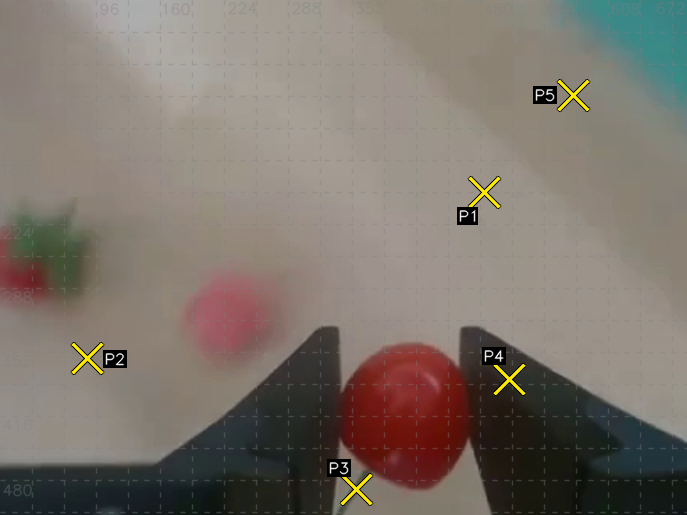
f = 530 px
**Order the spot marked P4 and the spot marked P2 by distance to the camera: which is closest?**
spot marked P4

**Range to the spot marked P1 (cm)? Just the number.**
22.0

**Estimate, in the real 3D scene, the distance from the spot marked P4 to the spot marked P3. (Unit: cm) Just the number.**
13.7

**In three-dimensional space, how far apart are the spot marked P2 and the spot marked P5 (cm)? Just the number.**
23.1

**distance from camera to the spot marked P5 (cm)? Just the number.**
22.6

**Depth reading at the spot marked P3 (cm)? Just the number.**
19.6

